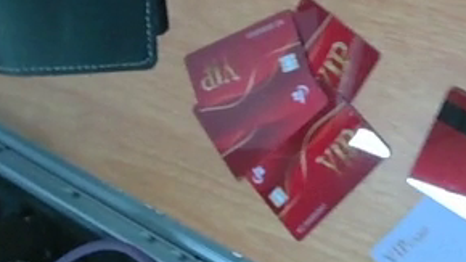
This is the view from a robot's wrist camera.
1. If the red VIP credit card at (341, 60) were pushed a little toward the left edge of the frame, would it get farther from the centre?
no
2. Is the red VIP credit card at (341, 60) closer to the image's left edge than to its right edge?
no
